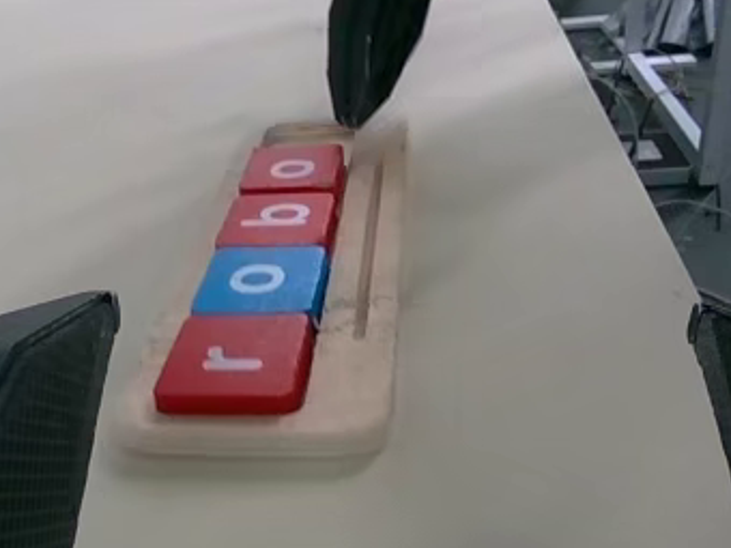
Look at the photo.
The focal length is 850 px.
depth from camera for point [360, 514]
(1) 39.0 cm
(2) 18.1 cm
2
depth from camera for point [557, 162]
(1) 19.7 cm
(2) 31.4 cm
2
depth from camera for point [224, 400]
(1) 8.9 cm
(2) 41.5 cm
(3) 89.4 cm
(4) 19.2 cm
4
